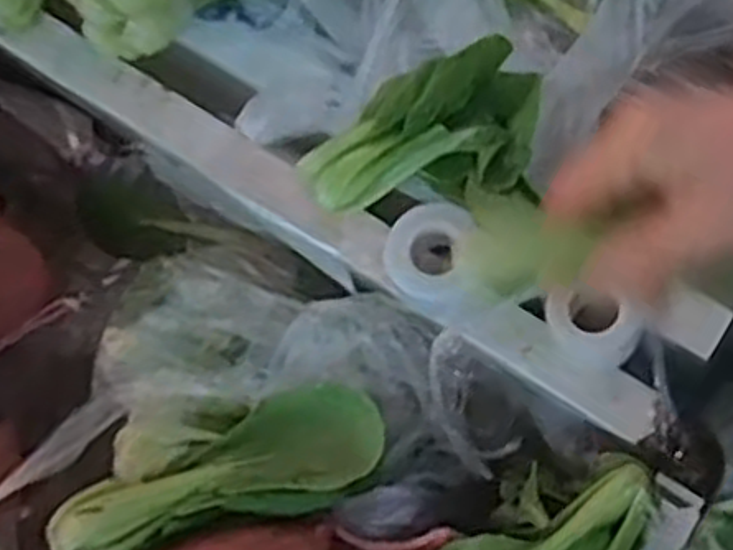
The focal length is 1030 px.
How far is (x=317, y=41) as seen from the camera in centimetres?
61.9

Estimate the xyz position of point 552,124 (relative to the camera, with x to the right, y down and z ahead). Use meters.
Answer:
(0.100, -0.081, 0.547)

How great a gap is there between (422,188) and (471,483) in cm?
17.2

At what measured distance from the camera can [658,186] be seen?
1.182 feet

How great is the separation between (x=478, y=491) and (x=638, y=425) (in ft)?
0.381

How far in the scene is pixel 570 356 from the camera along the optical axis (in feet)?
1.771

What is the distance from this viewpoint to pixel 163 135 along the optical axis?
0.631 m

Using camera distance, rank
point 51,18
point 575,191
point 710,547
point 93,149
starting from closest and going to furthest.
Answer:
point 575,191, point 51,18, point 93,149, point 710,547

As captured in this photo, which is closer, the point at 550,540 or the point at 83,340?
the point at 550,540

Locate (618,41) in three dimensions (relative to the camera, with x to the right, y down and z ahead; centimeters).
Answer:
(13.9, -12.9, 55.4)

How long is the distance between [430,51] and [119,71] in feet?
0.613

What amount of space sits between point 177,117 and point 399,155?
143 millimetres

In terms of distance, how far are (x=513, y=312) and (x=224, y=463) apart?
16.4 centimetres

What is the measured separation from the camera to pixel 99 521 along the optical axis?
0.554m

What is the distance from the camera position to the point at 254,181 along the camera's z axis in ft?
1.994

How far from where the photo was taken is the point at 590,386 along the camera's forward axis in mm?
538

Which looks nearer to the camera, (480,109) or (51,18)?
(480,109)

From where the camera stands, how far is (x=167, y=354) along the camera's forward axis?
62.5cm

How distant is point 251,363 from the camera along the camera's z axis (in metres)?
0.595

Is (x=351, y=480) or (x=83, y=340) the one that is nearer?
(x=351, y=480)

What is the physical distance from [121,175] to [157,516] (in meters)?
0.260

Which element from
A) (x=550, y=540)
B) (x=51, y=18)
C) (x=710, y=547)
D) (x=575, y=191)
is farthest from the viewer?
(x=710, y=547)

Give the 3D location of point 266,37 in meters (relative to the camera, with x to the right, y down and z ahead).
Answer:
(-0.057, -0.140, 0.623)
